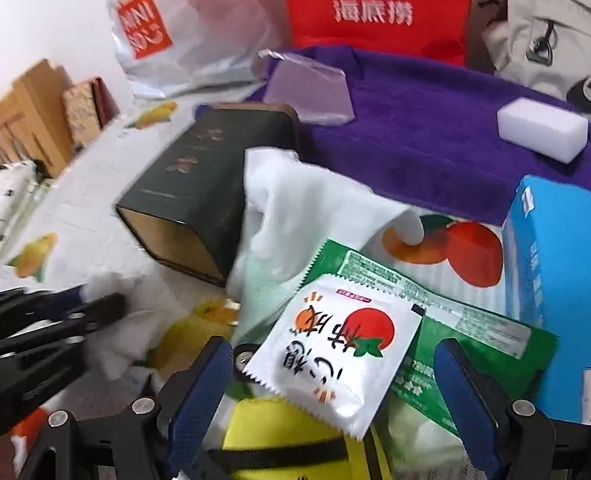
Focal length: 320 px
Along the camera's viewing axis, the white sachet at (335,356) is 13cm out.
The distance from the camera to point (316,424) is 12cm.
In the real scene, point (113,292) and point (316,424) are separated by 16cm, point to point.
